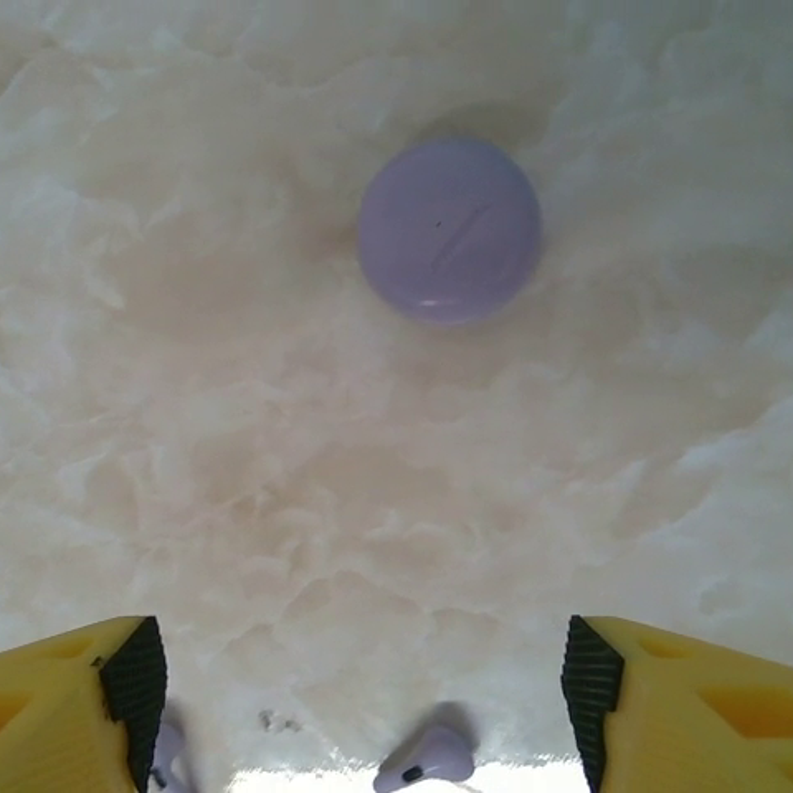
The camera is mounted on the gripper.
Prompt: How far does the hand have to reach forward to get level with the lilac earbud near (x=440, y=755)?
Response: About 51 millimetres.

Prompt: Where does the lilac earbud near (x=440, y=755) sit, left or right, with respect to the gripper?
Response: Easy: right.

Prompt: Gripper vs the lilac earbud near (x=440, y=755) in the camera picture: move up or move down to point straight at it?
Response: Looks like down.

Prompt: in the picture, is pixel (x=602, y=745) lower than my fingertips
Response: Yes.

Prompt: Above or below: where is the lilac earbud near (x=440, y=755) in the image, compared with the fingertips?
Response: In the image, the lilac earbud near (x=440, y=755) is below the fingertips.

